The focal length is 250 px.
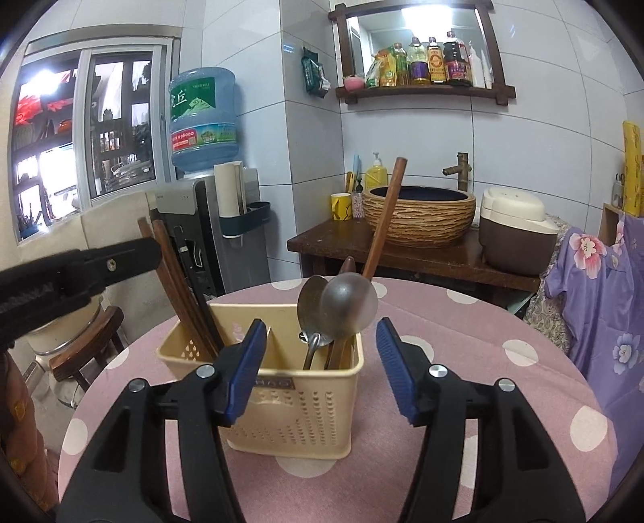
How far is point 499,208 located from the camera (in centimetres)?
45.0

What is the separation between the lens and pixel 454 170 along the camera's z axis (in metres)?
0.758

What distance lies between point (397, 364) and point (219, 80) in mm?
929

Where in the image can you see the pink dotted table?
(530, 379)

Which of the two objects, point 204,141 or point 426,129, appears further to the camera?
point 426,129

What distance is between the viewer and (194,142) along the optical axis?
67.1cm

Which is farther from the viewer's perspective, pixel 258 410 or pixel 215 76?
pixel 215 76

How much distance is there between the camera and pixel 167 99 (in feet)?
2.456

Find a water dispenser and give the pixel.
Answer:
(209, 193)

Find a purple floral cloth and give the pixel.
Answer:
[595, 290]

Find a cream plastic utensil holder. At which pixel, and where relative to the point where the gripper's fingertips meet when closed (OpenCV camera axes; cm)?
(281, 406), offset (-2.8, 6.3, 1.5)

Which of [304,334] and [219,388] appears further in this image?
[304,334]

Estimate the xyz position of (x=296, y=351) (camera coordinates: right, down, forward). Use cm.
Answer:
(-2.1, 7.8, 20.1)

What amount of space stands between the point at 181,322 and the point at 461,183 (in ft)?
3.130

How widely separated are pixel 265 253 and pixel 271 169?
0.339m

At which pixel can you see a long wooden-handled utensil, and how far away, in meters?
(382, 225), 0.152 meters

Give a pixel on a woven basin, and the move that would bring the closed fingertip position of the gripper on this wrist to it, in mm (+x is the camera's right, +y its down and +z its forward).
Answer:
[418, 217], offset (256, -149, 478)

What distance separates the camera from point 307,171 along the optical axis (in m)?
0.873

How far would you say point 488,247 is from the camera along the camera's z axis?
0.511 metres

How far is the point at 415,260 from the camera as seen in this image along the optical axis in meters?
0.615

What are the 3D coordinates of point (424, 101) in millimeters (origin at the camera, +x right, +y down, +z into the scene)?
(424, -651, 800)

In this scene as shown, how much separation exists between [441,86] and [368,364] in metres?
0.943

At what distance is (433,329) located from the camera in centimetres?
36.2
